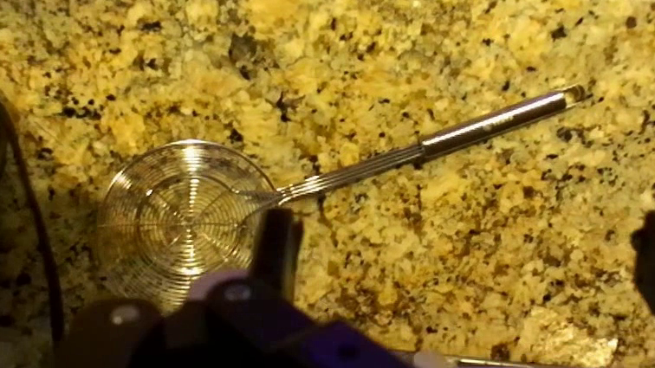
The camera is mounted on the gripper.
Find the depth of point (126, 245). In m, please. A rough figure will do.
0.54 metres.
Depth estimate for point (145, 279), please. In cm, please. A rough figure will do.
Depth: 55 centimetres.
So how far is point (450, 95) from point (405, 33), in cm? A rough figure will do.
~6 centimetres
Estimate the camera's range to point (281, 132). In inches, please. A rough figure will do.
About 20 inches from the camera.
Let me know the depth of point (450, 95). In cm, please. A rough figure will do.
51 centimetres.
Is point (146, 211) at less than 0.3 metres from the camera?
No
